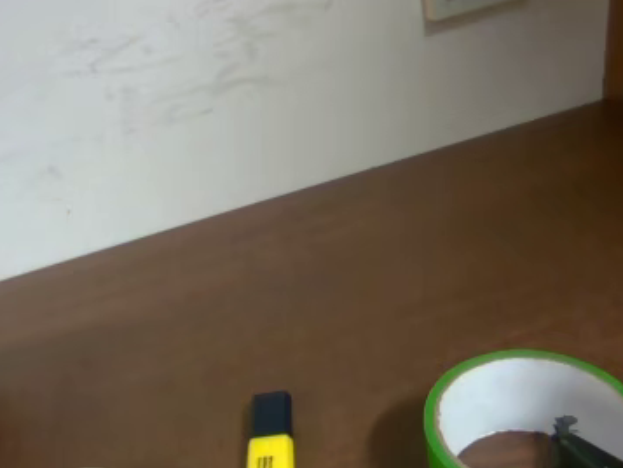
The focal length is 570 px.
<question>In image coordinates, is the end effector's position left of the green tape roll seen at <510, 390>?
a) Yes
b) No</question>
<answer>a</answer>
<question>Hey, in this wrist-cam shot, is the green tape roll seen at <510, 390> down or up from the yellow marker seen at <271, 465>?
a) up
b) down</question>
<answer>a</answer>
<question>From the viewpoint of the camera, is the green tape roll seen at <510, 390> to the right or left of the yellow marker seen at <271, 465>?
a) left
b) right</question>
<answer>b</answer>
